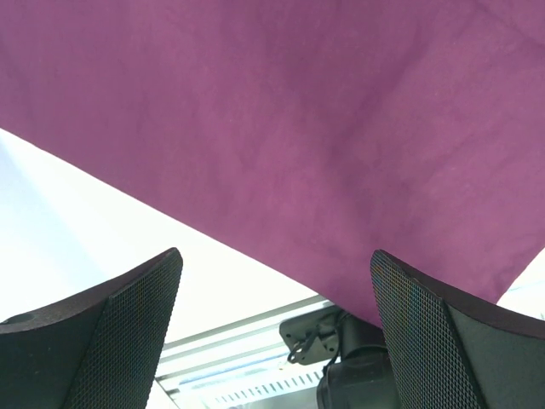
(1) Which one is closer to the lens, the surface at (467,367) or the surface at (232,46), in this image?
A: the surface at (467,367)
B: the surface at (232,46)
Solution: A: the surface at (467,367)
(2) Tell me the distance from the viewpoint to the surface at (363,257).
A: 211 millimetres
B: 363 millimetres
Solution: B: 363 millimetres
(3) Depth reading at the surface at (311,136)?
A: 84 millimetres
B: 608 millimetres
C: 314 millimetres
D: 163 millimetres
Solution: C: 314 millimetres
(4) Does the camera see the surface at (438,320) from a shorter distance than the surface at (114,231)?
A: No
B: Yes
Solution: B: Yes
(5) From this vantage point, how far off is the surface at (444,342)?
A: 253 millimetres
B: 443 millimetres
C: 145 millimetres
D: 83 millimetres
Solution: D: 83 millimetres
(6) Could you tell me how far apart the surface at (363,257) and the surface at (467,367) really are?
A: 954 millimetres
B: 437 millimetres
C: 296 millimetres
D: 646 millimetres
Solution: C: 296 millimetres
